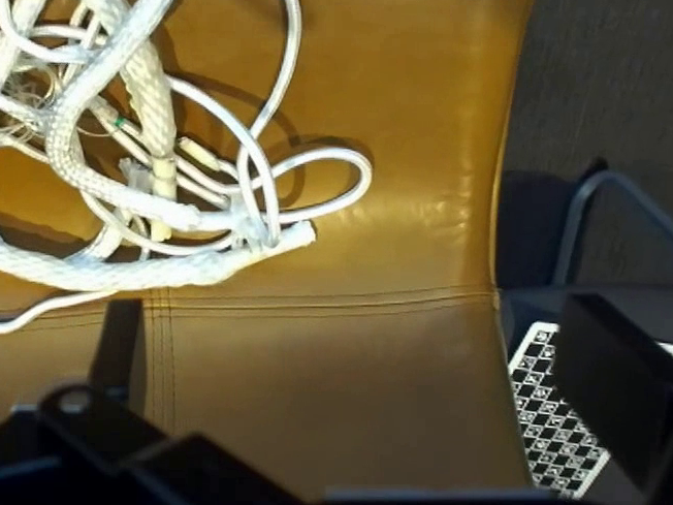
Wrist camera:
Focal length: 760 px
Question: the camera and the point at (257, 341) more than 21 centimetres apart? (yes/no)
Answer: Yes

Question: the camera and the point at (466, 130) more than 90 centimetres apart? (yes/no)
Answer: No

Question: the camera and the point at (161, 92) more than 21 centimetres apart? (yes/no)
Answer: Yes

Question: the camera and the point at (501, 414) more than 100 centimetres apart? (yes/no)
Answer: No

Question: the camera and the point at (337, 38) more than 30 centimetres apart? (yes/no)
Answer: Yes

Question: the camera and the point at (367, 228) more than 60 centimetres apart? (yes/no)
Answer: No

